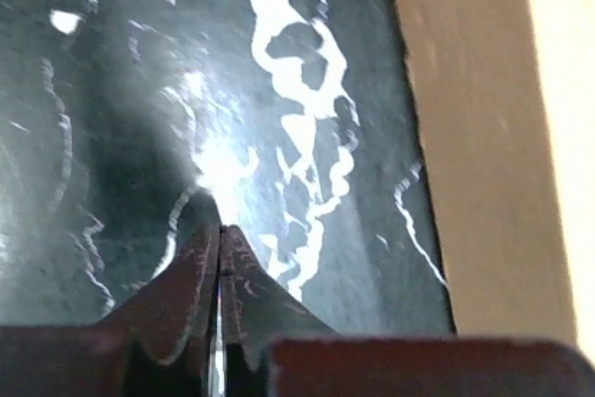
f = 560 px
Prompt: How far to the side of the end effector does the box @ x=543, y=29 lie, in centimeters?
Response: right by 6.8 centimeters

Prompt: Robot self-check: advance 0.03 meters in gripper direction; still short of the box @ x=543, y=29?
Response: no

